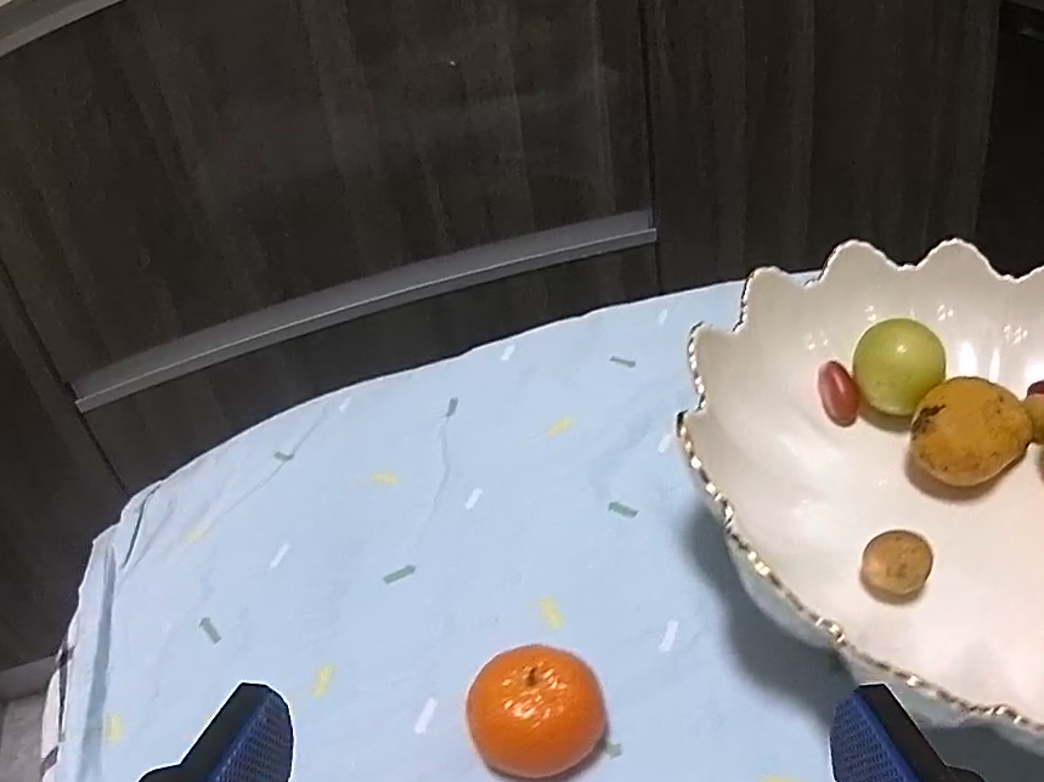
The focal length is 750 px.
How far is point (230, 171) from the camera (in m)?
0.533
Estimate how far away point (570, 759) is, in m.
0.237
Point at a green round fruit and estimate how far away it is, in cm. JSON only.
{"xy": [897, 357], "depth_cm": 32.4}
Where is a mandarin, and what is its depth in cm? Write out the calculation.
Position in the image: (532, 696)
Edge pixels: (469, 729), (602, 695)
Span in the image = √((602 - 469)² + (729 - 695)²) = 137 px
Physical span ≈ 4.6 cm
Distance = focal length × physical span / span in the image = 750 × 4.6 / 137 = 25.2 cm
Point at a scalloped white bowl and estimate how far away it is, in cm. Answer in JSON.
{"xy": [992, 647], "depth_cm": 25.1}
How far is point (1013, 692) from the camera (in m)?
0.233
